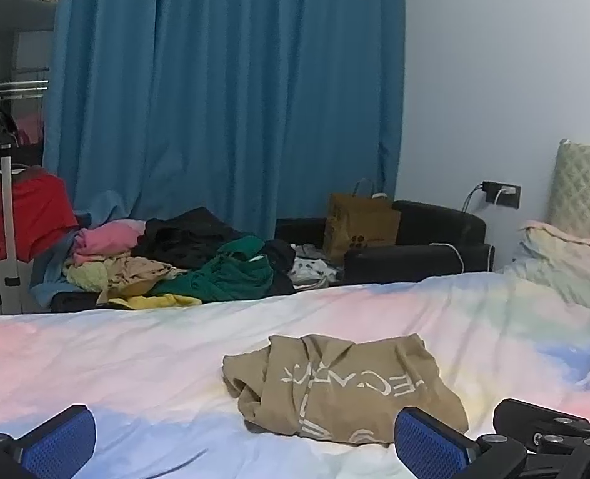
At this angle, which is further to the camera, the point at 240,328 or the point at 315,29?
the point at 315,29

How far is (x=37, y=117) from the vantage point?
1.667 metres

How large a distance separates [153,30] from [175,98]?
0.991ft

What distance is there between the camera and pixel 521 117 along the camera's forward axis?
5.406 ft

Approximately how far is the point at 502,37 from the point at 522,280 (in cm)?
108.6

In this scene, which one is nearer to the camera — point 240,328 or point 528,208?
point 240,328

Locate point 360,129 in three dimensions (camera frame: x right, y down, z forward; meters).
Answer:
(0.320, -0.534, 2.197)

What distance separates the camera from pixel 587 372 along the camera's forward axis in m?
0.710

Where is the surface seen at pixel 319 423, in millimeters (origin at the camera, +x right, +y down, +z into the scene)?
(32, 216, 520)

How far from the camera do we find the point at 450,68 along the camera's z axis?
1956 mm

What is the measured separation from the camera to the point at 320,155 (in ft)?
6.937

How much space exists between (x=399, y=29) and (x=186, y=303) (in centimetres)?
177.1

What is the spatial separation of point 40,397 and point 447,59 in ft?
6.799

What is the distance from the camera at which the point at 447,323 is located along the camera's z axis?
901 millimetres

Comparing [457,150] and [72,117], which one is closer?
[72,117]

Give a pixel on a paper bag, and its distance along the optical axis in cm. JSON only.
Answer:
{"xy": [361, 234], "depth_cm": 194.6}

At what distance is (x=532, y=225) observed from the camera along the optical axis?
1458mm

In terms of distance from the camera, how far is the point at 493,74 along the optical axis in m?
1.752
